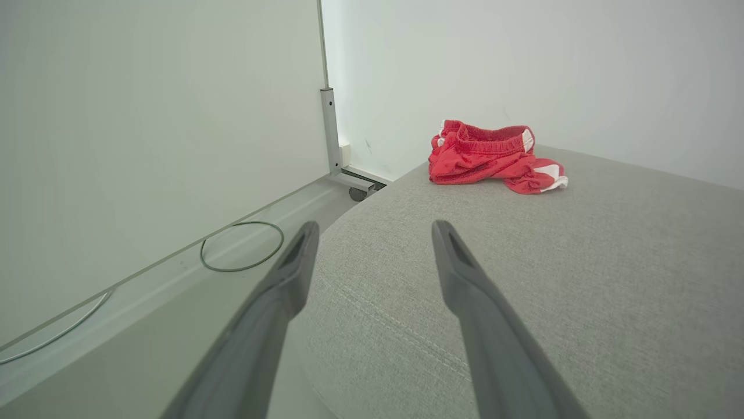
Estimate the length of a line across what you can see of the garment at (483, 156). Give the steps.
True span: about 17.9 cm
Endpoints: (432, 152), (557, 162)
Apparent span = sqrt((557 - 432)^2 + (162 - 152)^2) = 125 px
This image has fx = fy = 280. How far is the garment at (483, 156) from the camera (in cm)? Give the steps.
Depth = focal length * true span / apparent span = 280 * 17.9 / 125 = 40.1 cm
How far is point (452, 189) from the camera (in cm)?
38.7
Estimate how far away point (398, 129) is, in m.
0.906
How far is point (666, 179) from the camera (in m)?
0.378
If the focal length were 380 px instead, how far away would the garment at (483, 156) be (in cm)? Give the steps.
Depth = focal length * true span / apparent span = 380 * 17.9 / 125 = 54.4 cm
